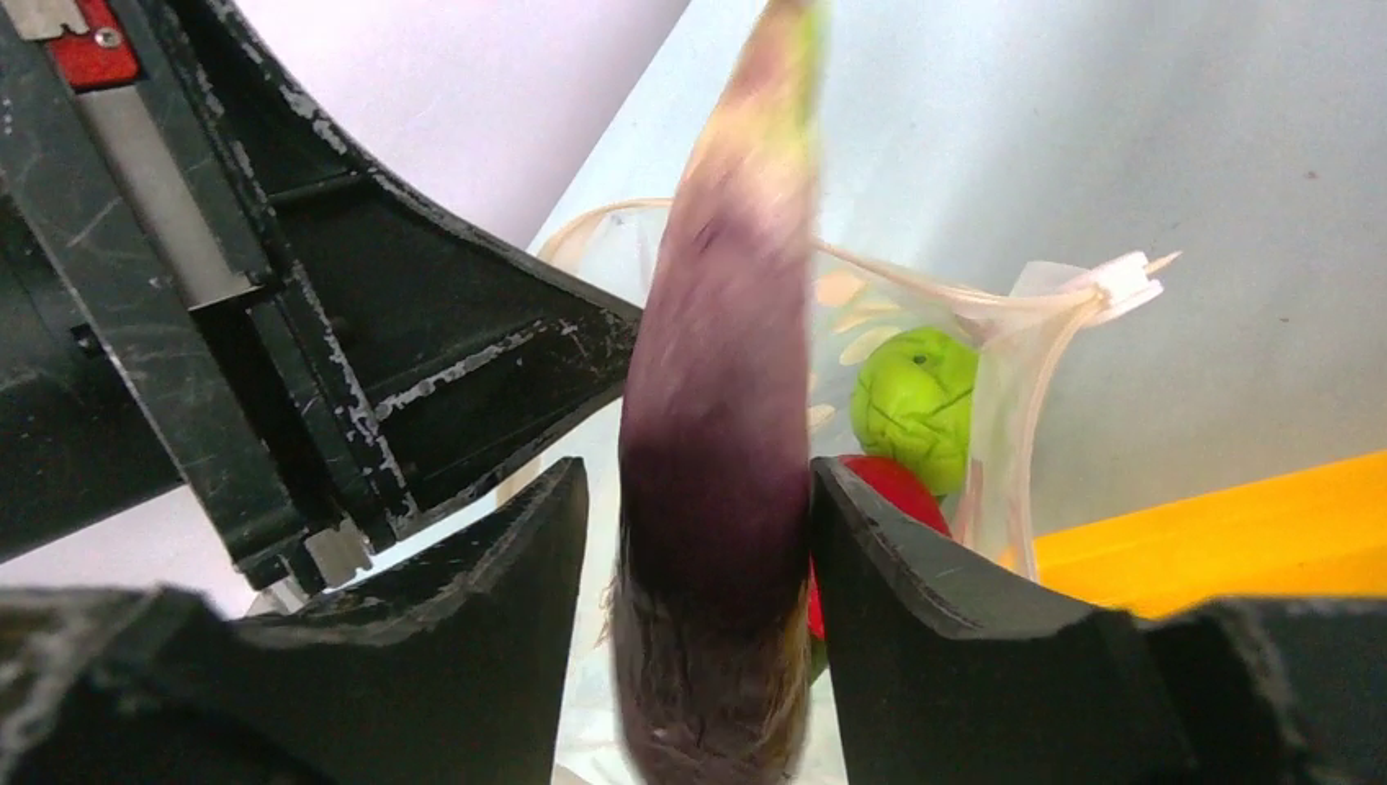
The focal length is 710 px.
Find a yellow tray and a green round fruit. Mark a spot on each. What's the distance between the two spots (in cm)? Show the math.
Yellow tray: at (1283, 535), depth ≈ 24.0 cm
Green round fruit: at (911, 393), depth ≈ 27.7 cm
Gap in the image plane ≈ 12.8 cm
Depth gap = 27.7 − 24.0 = 3.7 cm
Distance = √(gap in the image plane² + depth gap²) = √(12.8² + 3.7²) = 13.3 cm
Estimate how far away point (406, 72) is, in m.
0.559
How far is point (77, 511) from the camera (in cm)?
10.7
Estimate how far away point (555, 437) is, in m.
0.157
